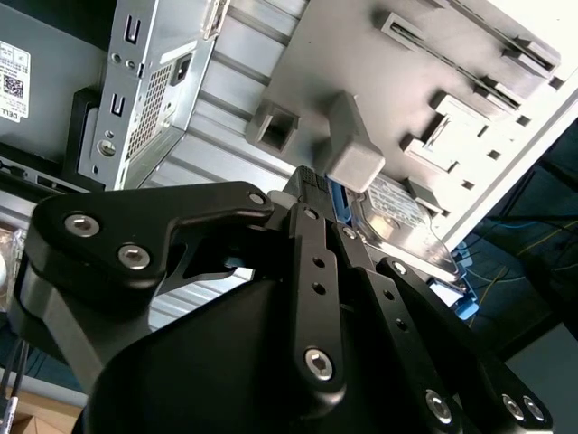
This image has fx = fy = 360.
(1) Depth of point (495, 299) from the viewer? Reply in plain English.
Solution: From where the picture was taken, point (495, 299) is about 1.56 m away.
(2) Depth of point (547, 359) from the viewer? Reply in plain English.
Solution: From where the picture was taken, point (547, 359) is about 1.60 m away.
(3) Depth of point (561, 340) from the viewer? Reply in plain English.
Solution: From where the picture was taken, point (561, 340) is about 1.56 m away.
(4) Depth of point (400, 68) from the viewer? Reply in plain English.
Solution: From where the picture was taken, point (400, 68) is about 0.32 m away.
